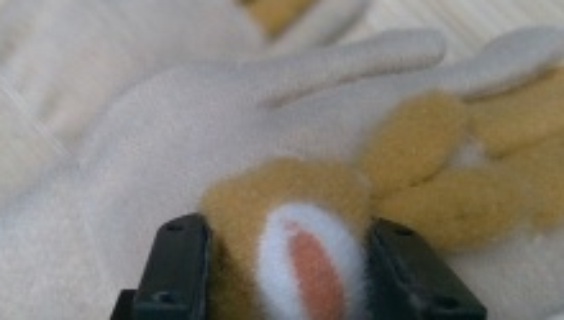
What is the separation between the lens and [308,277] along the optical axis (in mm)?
85

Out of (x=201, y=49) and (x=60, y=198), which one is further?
(x=201, y=49)

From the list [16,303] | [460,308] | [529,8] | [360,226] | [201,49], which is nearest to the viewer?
[460,308]

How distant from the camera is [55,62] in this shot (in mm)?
195

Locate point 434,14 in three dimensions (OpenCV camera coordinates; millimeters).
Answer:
(60, -58, 237)

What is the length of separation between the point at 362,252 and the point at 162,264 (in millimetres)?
33

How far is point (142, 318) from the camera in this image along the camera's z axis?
2.65 inches

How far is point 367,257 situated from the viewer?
0.298 feet

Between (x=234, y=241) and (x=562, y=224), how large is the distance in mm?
72

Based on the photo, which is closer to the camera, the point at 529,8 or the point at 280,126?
the point at 280,126

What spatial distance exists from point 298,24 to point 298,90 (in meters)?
0.100

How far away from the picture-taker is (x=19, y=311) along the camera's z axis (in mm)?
117

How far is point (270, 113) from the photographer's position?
0.415ft

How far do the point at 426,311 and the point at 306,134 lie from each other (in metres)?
0.055

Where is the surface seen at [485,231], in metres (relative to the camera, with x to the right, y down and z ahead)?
(0.038, 0.014, 0.108)

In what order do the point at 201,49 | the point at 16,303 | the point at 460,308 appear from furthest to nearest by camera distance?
the point at 201,49 > the point at 16,303 > the point at 460,308

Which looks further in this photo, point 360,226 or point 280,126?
point 280,126

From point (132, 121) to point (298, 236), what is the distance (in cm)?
6.0

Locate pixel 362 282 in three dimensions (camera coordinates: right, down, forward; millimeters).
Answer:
(13, 20, 89)

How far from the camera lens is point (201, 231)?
0.295 feet

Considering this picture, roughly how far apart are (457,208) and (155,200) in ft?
0.198

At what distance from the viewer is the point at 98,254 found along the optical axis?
0.117 m

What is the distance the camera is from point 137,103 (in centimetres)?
13.2
